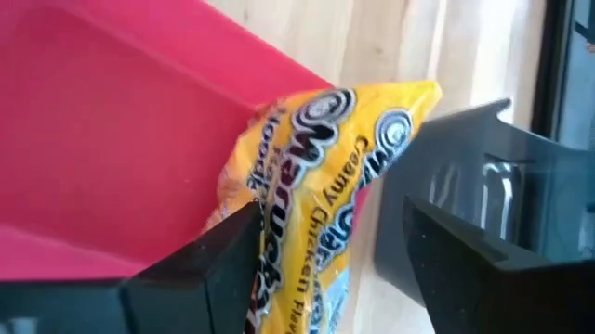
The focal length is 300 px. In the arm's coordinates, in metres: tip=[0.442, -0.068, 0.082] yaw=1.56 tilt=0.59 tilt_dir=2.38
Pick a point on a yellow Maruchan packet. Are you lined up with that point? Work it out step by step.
Yellow Maruchan packet: pixel (325, 139)
Where the gripper would land: (325, 219)
Offset right in the image: about -0.010 m
Offset up in the image: about 0.026 m
Image right, in the arm's axes = (cos(yaw), sin(yaw)) = (cos(1.56), sin(1.56)) = (0.011, 1.000)
Image up, in the arm's axes = (-sin(yaw), cos(yaw)) = (-1.000, 0.011)
Move = offset right * image right + offset up * image up = -0.010 * (0.011, 1.000) + 0.026 * (-1.000, 0.011) = (-0.026, -0.010) m
Target = tip + move = (0.442, -0.068) + (-0.026, -0.010) = (0.416, -0.078) m
Length of the move = sqrt((-0.026)^2 + (-0.010)^2) = 0.028 m
Lined up (within 0.02 m)? 0.028 >= 0.02, so no
